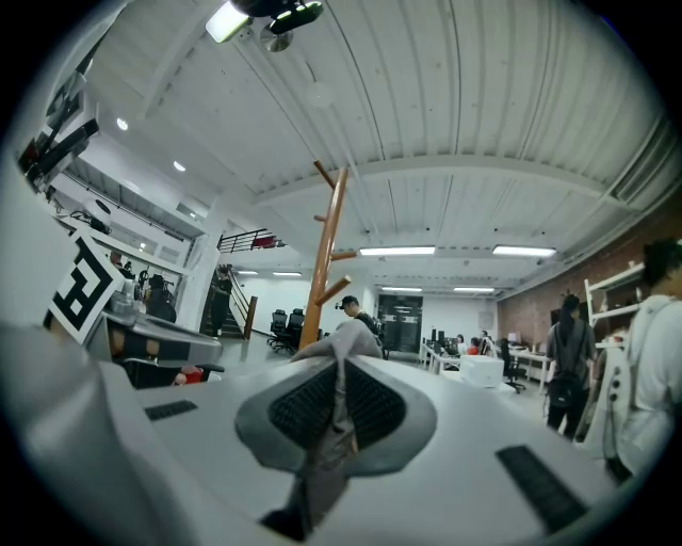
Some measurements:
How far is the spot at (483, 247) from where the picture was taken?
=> ~258 cm
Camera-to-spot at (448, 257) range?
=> ~291 cm
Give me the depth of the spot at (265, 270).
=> ~500 cm
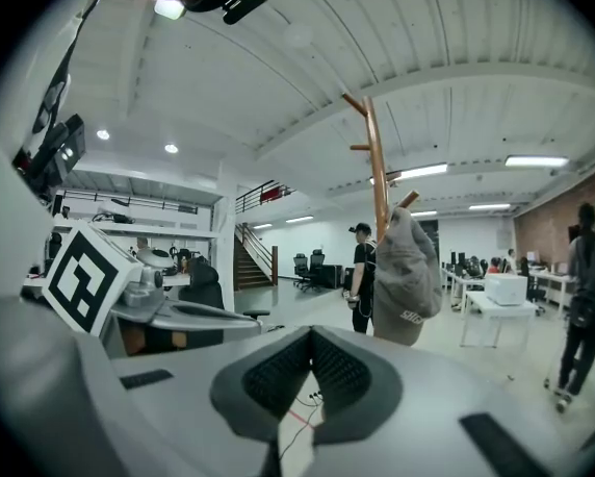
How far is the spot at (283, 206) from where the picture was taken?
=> ~487 cm
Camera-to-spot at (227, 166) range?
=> ~210 cm
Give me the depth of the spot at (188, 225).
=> ~629 cm
